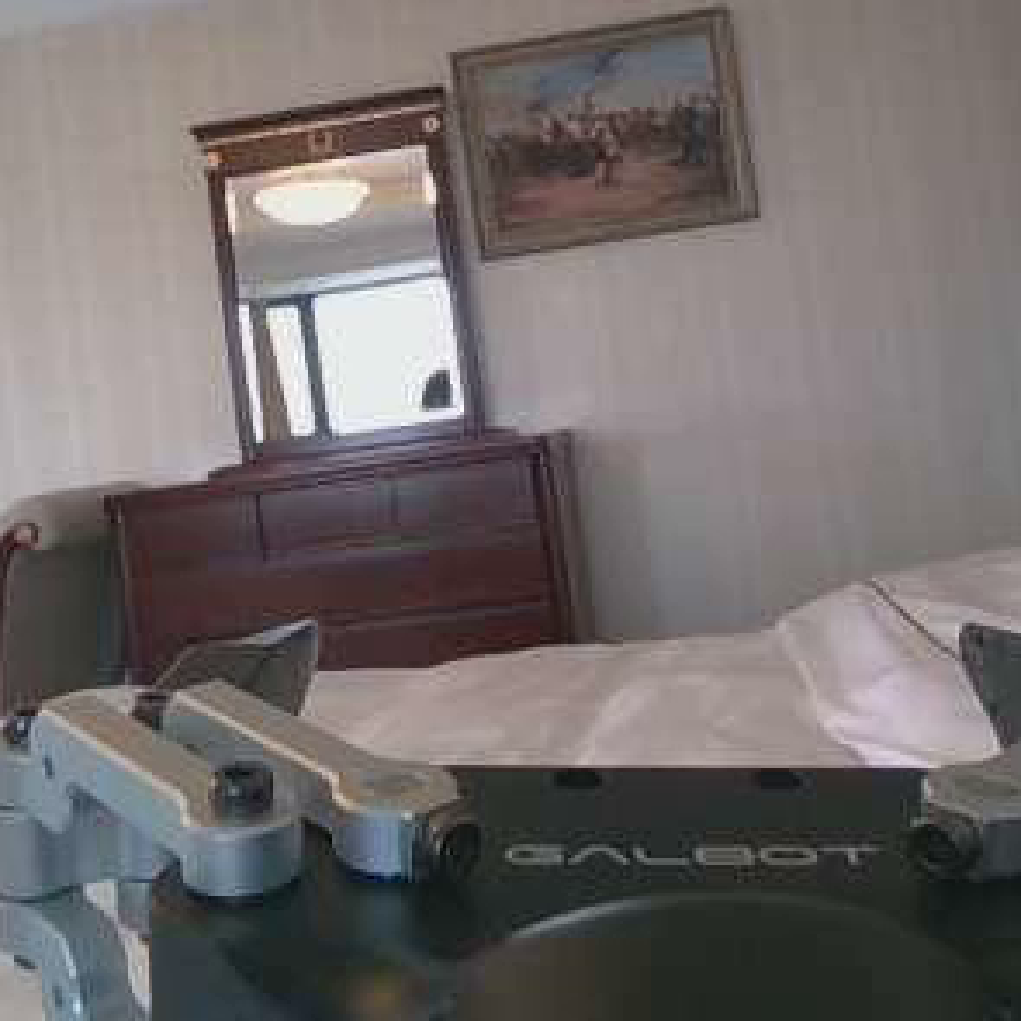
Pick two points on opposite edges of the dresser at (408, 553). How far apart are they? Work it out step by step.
True size: about 111.6 cm
Endpoints: (124, 588), (571, 534)
Size in pixels = sqrt((571 - 124)^2 + (588 - 534)^2) = 450 px
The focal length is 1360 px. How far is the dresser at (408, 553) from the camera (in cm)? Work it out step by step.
Distance from the camera = focal length * true size / size in pixels = 1360 * 111.6 / 450 = 337.3 cm
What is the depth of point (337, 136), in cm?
371.0
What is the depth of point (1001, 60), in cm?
361.6
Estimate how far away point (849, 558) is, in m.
3.603
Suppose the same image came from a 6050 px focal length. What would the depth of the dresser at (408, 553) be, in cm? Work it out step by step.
Distance from the camera = focal length * true size / size in pixels = 6050 * 111.6 / 450 = 1500.4 cm
